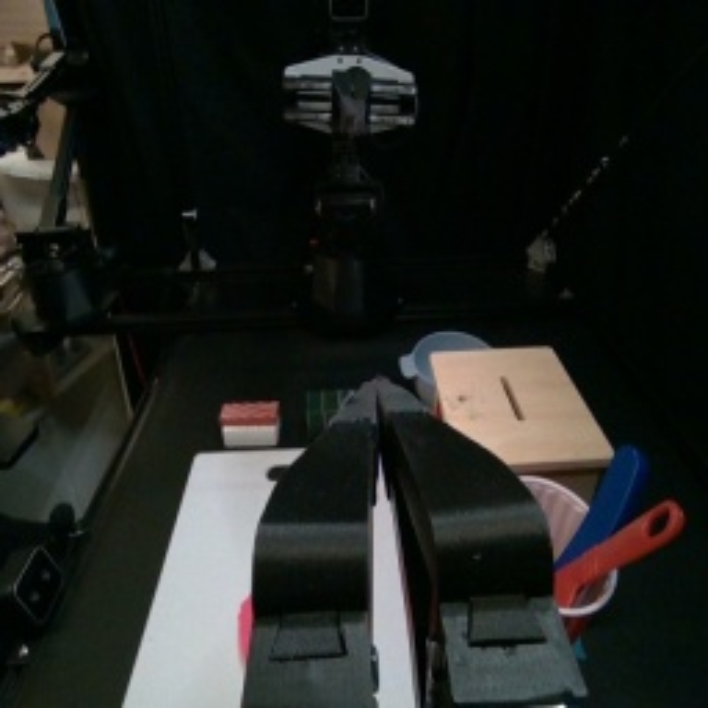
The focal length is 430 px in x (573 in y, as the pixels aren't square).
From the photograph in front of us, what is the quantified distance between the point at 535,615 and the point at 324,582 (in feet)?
0.11

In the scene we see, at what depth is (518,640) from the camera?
68mm

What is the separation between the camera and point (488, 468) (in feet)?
0.29

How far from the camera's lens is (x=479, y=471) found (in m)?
0.09

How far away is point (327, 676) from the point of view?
66 millimetres

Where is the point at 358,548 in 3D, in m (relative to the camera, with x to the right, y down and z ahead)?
(0.001, 0.024, 0.072)

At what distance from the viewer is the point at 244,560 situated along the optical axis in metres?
0.43

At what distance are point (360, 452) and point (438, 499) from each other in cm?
2.1

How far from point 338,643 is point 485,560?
0.085 ft

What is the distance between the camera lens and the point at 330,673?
0.07 meters

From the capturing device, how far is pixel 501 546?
72mm

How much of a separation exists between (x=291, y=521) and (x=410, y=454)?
0.099 feet

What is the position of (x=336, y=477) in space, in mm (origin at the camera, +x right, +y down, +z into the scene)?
(-3, 18, 87)

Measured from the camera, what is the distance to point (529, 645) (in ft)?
0.22

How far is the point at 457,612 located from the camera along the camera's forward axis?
7.2 centimetres

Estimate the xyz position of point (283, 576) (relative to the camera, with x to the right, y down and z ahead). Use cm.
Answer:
(-1.1, 2.7, 7.1)
